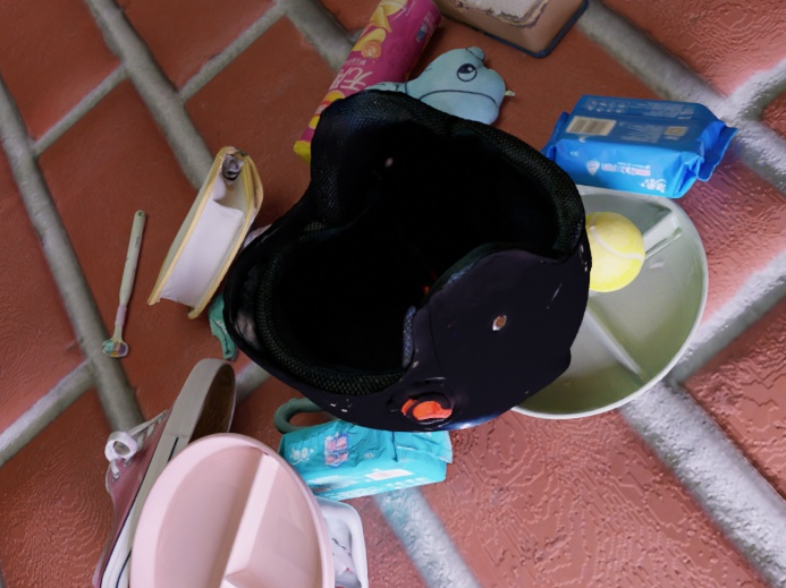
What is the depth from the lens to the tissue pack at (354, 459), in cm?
87.6
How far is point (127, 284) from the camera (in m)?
1.178
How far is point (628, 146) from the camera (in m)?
0.870
